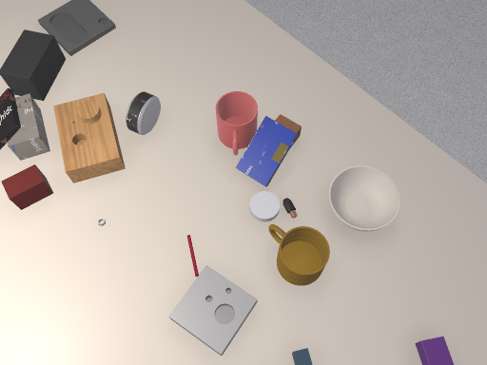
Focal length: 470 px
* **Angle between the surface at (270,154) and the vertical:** 60 deg
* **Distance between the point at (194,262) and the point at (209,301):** 7.8 centimetres
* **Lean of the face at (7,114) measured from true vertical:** 53 deg
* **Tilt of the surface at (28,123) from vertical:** 90 deg
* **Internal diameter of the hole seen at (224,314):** 3.5 centimetres
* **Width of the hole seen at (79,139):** 2.7 centimetres
